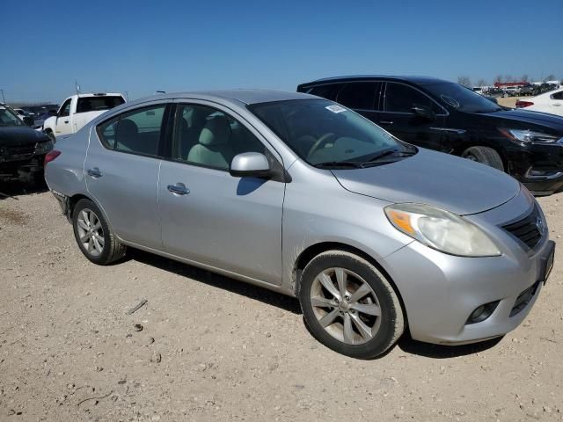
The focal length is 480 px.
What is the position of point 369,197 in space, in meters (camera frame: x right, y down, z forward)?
(0.52, -0.08, 2.82)

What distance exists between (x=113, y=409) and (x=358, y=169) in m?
2.03

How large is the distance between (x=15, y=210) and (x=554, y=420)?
7.17 m

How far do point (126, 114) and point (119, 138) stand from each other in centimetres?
22

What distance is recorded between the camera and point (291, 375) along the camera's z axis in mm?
2893

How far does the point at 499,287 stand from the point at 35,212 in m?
6.47

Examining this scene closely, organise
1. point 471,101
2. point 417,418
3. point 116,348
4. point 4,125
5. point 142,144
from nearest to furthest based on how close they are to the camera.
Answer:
point 417,418, point 116,348, point 142,144, point 471,101, point 4,125

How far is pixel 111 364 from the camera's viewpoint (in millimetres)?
3090

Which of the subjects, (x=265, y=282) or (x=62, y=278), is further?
(x=62, y=278)

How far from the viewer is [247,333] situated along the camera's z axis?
339 cm

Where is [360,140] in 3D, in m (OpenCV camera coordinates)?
(0.61, -0.55, 3.74)

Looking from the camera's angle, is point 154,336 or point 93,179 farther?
point 93,179

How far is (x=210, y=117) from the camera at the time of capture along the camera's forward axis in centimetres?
367

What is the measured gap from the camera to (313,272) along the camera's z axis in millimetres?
3010

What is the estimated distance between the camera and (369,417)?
98.8 inches

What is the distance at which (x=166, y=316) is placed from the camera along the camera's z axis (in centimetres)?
371

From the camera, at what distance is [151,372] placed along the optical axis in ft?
9.82

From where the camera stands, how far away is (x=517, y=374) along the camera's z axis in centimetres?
278

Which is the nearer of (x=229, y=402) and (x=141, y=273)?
(x=229, y=402)

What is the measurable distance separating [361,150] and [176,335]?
1.89m

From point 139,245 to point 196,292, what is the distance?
654mm

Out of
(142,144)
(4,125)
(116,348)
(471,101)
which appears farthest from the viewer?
(4,125)

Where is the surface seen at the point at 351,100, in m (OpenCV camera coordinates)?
(1.12, -1.77, 7.77)
